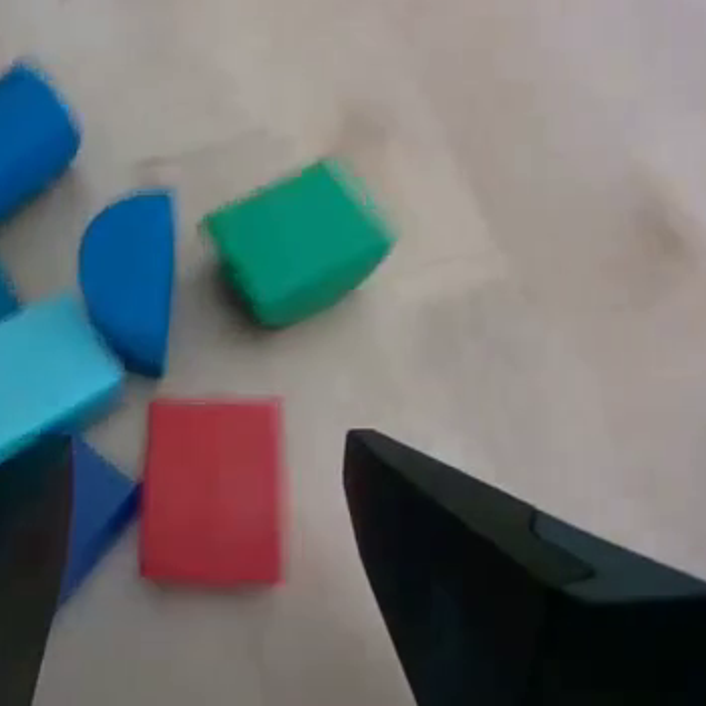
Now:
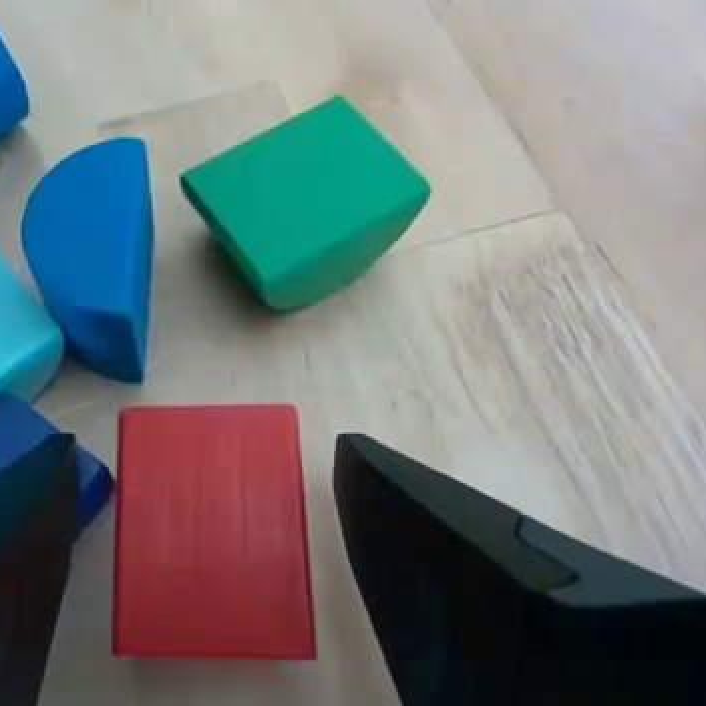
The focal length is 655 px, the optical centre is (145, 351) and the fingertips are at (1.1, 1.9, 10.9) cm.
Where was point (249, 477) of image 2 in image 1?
[244, 453]
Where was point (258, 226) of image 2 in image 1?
[258, 264]
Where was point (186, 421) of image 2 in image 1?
[199, 411]
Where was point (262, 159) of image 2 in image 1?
[263, 213]
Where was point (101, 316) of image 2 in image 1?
[137, 334]
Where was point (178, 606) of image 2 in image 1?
[188, 545]
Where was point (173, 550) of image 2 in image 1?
[186, 506]
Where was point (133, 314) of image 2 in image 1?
[160, 333]
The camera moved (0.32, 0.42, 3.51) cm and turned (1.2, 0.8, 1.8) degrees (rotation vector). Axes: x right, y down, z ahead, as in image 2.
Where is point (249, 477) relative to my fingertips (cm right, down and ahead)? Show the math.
Match in image 1: (244, 453)
Lens distortion: small
Without the rotation = (244, 453) rotated by (-1.2, -0.8, -1.8) degrees = (238, 464)
Shift in y = 464 - 477 = -13 px
Pixels from centre = 464 - 351 = 113 px
Depth = (focal length * move down - pixels from centre * move ahead) / shift = (655 * 0.42 - 113 * 3.51) / (-13) = (275.1 - 396.63) / (-13) = -121.53 / (-13) = 9.3 cm
Right of the camera = (x - centre x) * depth / focal length = (249 - 145) * 9.3 / 655 = 1.5 cm
Down from the camera = (y - centre y) * depth / focal length = (477 - 351) * 9.3 / 655 = 1.8 cm
From the fingertips = (right, down, depth) - fingertips = (1.5, 1.8, 9.3) - (1.1, 1.9, 10.9) = (0.4, -0.1, -1.6) cm
Would closing now pinch that exact spot? yes
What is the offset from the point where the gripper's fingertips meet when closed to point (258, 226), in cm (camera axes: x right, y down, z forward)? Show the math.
Match in image 1: (258, 264)
Lens distortion: small
Without the rotation = (258, 264) rotated by (-1.2, -0.8, -1.8) degrees = (246, 275)
Shift in y = 275 - 226 = 49 px
Pixels from centre = 275 - 351 = -76 px
Depth = (focal length * move down - pixels from centre * move ahead) / shift = (655 * 0.42 - (-76) * 3.51) / 49 = (275.1 - (-266.76)) / 49 = 541.86 / 49 = 11.1 cm
Right of the camera = (x - centre x) * depth / focal length = (258 - 145) * 11.1 / 655 = 1.9 cm
Down from the camera = (y - centre y) * depth / focal length = (226 - 351) * 11.1 / 655 = -2.1 cm
From the fingertips = (right, down, depth) - fingertips = (1.9, -2.1, 11.1) - (1.1, 1.9, 10.9) = (0.8, -4.0, 0.2) cm
Would closing now pinch that exact spot? no
